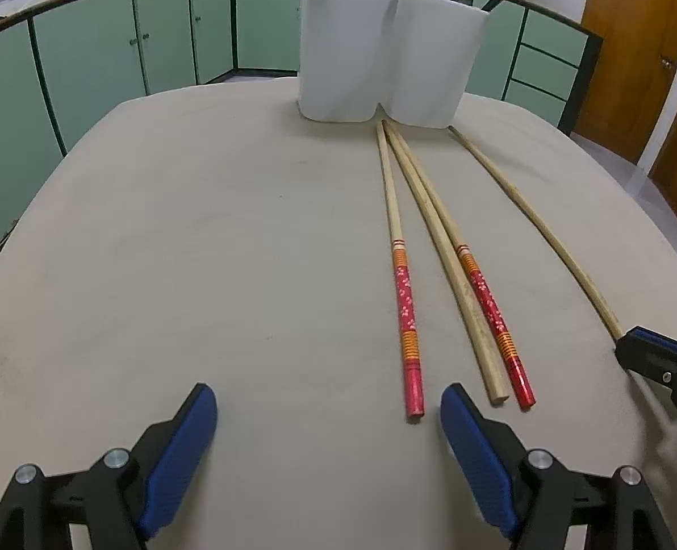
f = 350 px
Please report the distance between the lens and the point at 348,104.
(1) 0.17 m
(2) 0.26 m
(2) 0.26 m
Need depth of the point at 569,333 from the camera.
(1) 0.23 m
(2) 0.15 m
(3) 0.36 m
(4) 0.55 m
(2) 0.15 m
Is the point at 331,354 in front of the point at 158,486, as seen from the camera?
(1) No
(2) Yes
(1) No
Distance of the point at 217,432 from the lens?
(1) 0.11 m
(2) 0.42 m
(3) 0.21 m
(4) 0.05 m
(1) 0.11 m
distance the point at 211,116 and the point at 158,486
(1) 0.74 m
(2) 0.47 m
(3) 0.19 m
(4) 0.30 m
(4) 0.30 m
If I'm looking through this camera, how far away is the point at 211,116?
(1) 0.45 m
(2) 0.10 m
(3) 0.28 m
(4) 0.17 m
(3) 0.28 m
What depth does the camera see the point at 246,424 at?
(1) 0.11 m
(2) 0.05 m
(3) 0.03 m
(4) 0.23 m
(1) 0.11 m
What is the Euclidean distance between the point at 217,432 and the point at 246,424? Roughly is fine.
0.01 m
